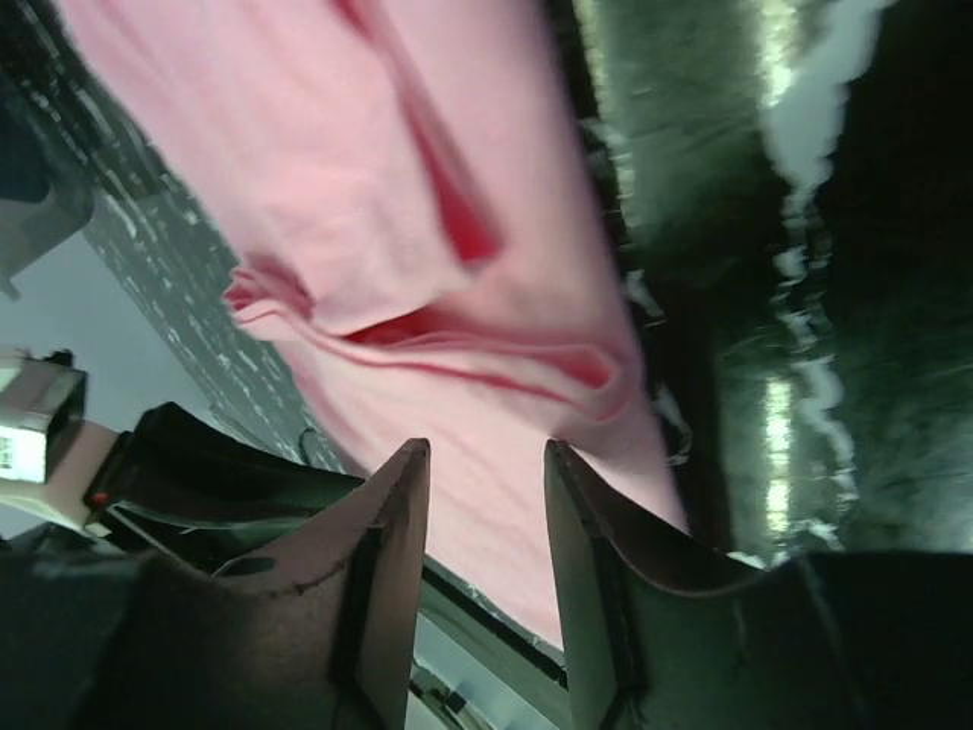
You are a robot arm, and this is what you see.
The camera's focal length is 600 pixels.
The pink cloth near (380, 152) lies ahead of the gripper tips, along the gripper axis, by 0.053m.
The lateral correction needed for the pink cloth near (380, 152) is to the left.
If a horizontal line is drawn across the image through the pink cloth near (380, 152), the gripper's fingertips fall below it.
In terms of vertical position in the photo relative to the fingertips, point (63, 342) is further up.
